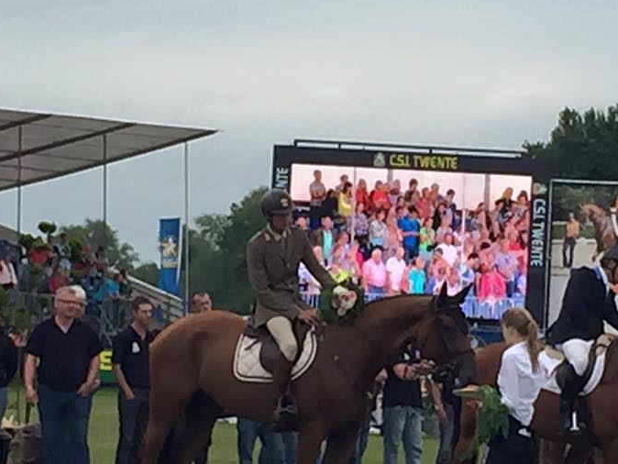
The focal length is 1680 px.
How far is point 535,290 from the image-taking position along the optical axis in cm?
3802

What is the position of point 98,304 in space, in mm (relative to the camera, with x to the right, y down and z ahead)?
(-4915, 1703, 39193)

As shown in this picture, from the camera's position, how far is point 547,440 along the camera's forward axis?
14913 millimetres

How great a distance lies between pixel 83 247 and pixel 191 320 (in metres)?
22.6

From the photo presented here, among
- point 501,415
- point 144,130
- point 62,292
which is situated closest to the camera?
point 501,415

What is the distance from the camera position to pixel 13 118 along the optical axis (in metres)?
33.7

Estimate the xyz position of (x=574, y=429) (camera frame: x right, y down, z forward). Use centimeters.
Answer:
(222, 165, 1396)

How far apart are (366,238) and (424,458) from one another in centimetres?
1073

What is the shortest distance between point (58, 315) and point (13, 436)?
219 cm

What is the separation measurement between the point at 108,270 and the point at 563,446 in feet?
89.3

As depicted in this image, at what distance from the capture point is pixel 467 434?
49.1 ft

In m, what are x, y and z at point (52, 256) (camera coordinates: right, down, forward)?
(-5.68, 0.54, 37.26)

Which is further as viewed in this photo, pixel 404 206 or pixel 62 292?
pixel 404 206

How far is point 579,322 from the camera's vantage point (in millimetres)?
14112

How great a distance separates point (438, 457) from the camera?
20.7 m

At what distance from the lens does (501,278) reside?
37.6 meters

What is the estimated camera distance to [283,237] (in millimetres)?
14305

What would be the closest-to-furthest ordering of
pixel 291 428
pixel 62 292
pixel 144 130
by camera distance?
pixel 291 428, pixel 62 292, pixel 144 130

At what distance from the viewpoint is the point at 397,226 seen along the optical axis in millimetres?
37231

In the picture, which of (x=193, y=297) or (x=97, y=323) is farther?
(x=97, y=323)

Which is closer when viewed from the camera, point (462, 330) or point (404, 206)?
point (462, 330)

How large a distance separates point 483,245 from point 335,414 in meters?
23.9

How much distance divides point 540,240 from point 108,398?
11.2 m
